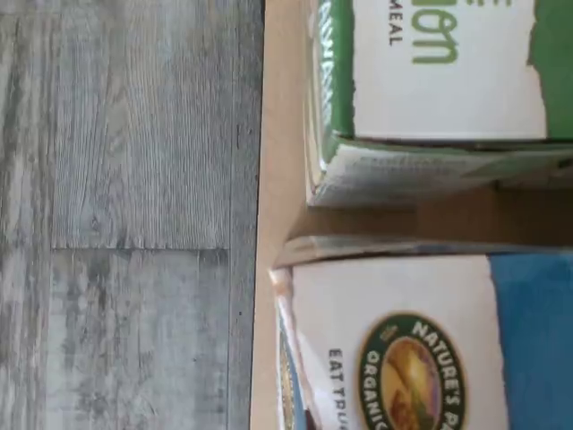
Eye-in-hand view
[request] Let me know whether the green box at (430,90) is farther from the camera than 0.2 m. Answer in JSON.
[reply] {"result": false}
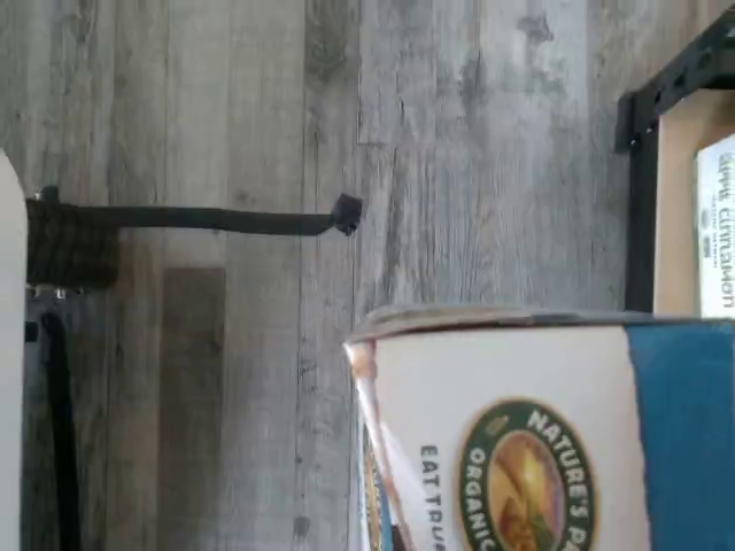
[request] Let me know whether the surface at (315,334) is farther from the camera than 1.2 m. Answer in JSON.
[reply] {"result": false}
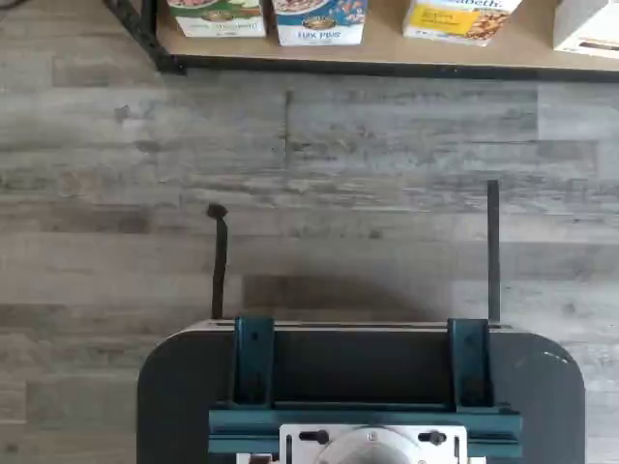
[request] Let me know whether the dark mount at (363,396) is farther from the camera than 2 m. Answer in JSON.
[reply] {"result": false}
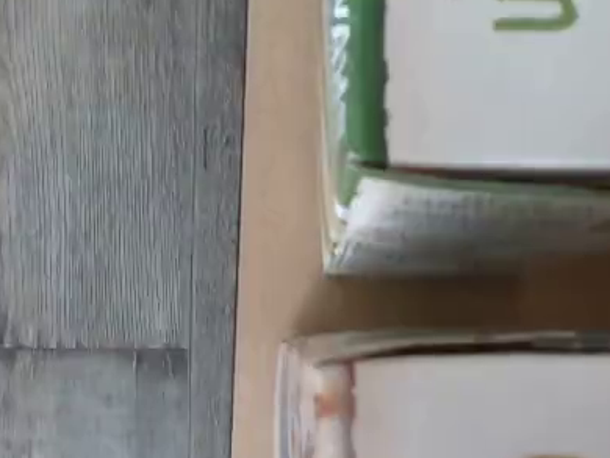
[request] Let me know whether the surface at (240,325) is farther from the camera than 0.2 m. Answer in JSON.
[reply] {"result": true}
